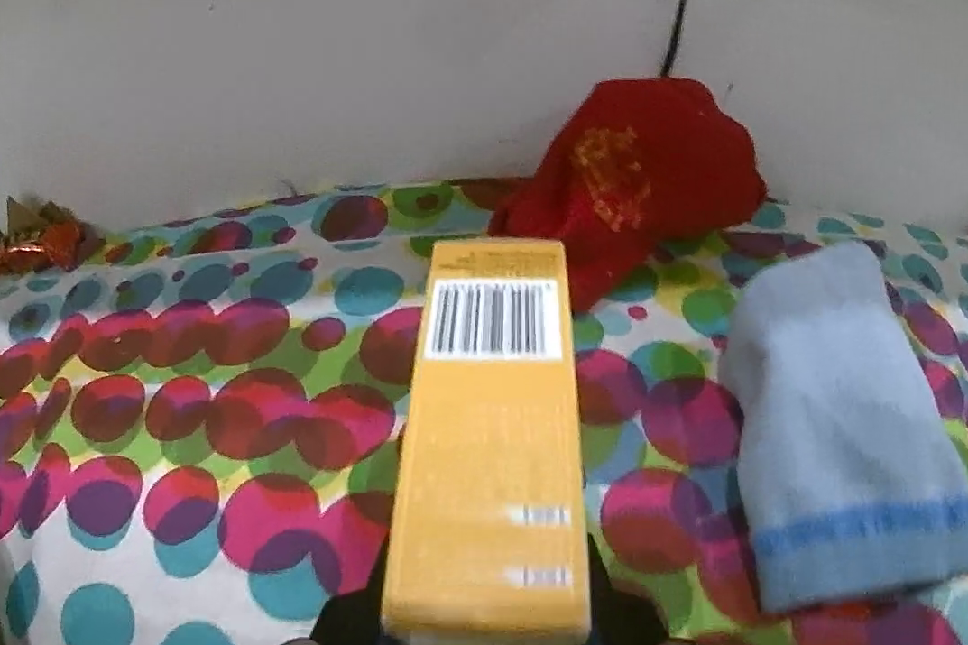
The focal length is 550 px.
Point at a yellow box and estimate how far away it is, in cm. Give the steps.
Pixel: (488, 520)
Opposite edges: (401, 457), (580, 457)
Apparent size = 580 − 401 = 179 px
True size ≈ 2.9 cm
Distance = focal length × true size / apparent size = 550 × 2.9 / 179 = 8.9 cm
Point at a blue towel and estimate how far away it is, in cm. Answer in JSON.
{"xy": [859, 501], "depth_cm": 10.4}
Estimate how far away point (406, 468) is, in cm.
8.8
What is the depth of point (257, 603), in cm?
12.2
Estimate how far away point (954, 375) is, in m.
0.157
